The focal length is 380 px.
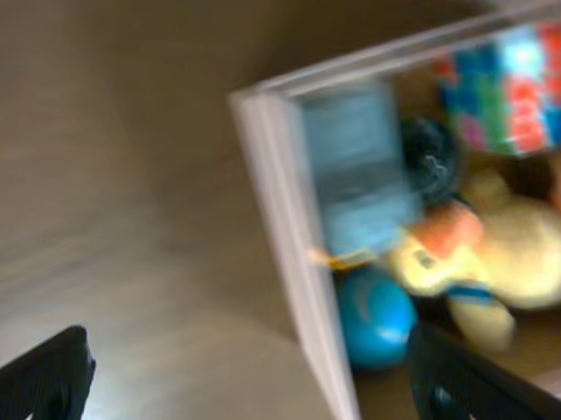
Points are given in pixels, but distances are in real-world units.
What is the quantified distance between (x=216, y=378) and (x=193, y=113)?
0.19m

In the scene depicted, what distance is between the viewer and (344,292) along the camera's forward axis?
24.0 cm

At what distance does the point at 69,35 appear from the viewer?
0.20 meters

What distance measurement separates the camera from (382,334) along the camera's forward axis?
22.9 centimetres

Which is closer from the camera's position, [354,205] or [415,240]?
[354,205]

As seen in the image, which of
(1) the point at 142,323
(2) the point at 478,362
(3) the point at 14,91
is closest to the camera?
(2) the point at 478,362

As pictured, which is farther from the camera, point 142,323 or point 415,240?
point 142,323

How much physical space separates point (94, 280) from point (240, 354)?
4.51 inches

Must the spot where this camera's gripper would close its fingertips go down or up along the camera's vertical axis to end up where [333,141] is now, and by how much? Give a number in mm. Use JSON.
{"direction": "up", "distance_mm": 66}

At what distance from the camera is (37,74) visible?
0.20 m

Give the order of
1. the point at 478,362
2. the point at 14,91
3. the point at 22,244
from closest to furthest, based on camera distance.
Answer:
1. the point at 478,362
2. the point at 14,91
3. the point at 22,244

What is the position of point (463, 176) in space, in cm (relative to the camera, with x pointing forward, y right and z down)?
(27.0, 12.5, -2.3)

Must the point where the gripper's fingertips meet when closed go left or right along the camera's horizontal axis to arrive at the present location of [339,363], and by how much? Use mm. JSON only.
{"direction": "right", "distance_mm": 34}

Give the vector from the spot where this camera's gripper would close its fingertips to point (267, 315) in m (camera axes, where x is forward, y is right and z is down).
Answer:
(0.175, -0.002, 0.041)

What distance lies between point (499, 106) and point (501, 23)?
0.04 m

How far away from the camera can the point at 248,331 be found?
0.885ft

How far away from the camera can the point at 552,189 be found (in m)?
0.24

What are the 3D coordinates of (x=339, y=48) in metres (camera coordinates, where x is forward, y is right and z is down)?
(0.235, 0.036, -0.099)

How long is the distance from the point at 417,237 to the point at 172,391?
0.658ft

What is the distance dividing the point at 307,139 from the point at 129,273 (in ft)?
0.49

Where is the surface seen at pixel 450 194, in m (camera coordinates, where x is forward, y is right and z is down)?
(0.245, 0.106, -0.010)

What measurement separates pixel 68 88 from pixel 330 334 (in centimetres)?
19.3

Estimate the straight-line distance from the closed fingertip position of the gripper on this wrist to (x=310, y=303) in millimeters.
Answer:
84

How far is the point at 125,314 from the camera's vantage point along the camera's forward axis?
0.25 meters

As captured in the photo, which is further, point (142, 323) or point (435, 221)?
point (142, 323)

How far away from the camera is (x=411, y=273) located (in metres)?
0.23

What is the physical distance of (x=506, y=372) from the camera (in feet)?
0.23
